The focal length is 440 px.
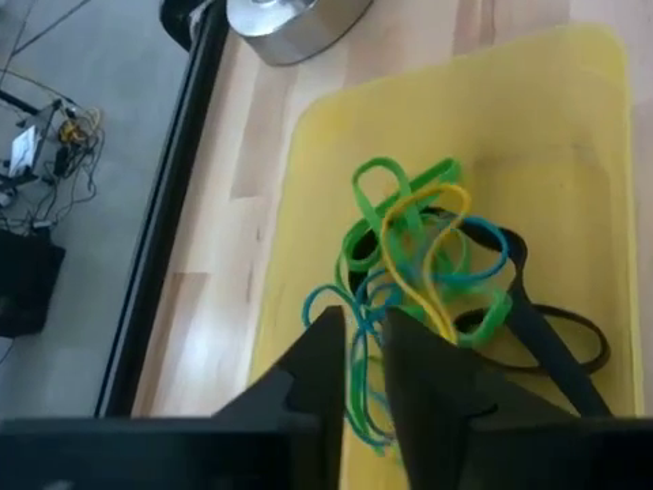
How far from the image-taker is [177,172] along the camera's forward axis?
35.1 cm

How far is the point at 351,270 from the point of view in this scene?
0.672ft

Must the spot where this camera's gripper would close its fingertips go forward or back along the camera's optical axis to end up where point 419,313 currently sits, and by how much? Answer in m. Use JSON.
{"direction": "forward", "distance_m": 0.066}

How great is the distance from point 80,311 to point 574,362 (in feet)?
7.446

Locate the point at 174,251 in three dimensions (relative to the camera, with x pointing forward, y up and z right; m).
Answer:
(0.336, -0.005, -0.116)

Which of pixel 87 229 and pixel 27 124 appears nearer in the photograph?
pixel 87 229

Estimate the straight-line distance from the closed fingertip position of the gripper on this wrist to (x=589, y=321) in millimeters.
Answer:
104

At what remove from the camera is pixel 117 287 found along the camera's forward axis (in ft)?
6.274

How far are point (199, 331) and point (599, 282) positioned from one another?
23.0 cm

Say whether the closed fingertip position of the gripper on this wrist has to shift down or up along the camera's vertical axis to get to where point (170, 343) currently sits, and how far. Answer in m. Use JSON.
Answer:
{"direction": "down", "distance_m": 0.048}

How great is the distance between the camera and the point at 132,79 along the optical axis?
8.269ft

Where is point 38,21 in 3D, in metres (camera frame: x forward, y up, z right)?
(3.709, 1.904, -2.451)

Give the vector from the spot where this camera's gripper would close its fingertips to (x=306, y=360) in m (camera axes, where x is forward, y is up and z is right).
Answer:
(-0.034, 0.000, -0.013)

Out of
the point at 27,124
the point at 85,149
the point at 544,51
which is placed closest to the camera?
the point at 544,51

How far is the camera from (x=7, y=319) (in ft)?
6.855

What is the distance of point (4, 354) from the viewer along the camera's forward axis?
232.4cm

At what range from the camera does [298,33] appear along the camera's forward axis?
0.995ft

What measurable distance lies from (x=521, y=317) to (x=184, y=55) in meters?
2.465

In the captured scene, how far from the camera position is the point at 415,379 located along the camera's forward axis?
77 mm

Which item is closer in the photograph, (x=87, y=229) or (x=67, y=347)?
(x=67, y=347)

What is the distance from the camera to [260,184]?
304 mm

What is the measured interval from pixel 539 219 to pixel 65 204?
9.219ft

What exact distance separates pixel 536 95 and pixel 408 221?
7.1 centimetres

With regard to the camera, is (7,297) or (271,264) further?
(7,297)

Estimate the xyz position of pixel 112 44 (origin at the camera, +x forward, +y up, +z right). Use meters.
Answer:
(2.863, 1.314, -1.404)

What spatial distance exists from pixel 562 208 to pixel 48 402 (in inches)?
91.88

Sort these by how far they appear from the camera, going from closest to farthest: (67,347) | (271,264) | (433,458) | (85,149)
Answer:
1. (433,458)
2. (271,264)
3. (67,347)
4. (85,149)
